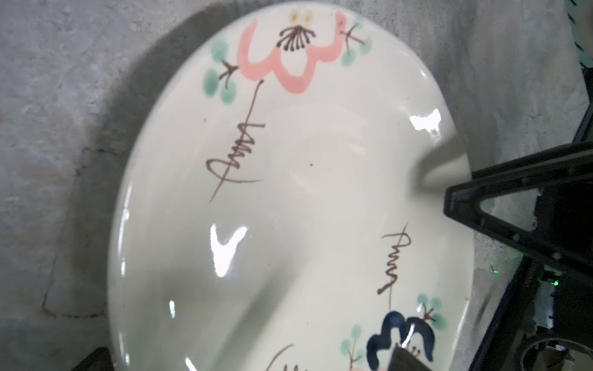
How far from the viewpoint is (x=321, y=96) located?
0.461ft

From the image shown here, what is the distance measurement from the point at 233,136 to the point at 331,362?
0.112 m

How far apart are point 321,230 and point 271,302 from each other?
40 mm

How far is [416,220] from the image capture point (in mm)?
180

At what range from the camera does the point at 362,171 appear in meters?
0.158

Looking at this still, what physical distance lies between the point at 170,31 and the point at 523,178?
17.1 centimetres

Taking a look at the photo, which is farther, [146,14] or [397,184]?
[397,184]

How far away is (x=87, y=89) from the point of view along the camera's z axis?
90 millimetres

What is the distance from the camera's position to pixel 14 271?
7.6 centimetres

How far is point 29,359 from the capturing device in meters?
0.078

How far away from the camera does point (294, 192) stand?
5.22 inches

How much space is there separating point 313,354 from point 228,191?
84mm

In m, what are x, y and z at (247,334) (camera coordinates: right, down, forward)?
(-0.020, 0.058, 0.115)

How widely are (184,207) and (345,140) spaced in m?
0.087

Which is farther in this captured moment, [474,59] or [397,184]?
[474,59]

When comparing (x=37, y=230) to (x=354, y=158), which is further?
(x=354, y=158)

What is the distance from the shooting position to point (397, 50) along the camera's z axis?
0.502ft

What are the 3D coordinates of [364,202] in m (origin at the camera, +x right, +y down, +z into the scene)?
(0.034, 0.009, 0.159)

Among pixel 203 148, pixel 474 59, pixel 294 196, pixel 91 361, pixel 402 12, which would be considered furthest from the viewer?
pixel 474 59

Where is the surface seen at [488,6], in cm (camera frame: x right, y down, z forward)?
(14.7, -13.1, 25.8)

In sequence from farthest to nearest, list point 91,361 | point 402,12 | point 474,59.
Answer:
point 474,59 > point 402,12 > point 91,361

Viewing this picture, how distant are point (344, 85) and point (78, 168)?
0.119 metres

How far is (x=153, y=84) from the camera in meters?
0.104
